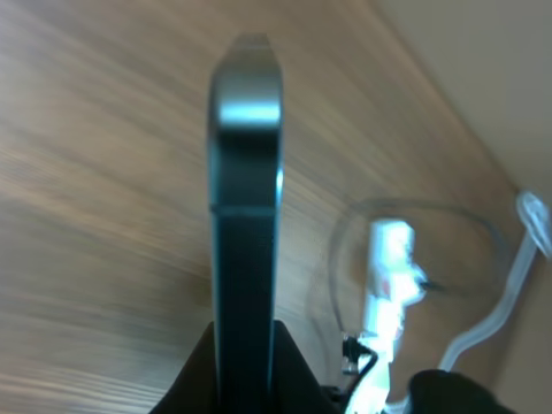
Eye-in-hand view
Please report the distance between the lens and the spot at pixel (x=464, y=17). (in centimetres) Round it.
46 centimetres or so.

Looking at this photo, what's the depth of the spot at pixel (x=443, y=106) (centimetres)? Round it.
Approximately 59 centimetres.

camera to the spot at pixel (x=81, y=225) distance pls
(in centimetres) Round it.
31 centimetres, roughly.

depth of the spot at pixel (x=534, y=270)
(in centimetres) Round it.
Estimated at 91 centimetres.

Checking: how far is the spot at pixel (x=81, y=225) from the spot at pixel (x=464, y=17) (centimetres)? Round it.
They're about 49 centimetres apart.

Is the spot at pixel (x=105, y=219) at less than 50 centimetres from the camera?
Yep.

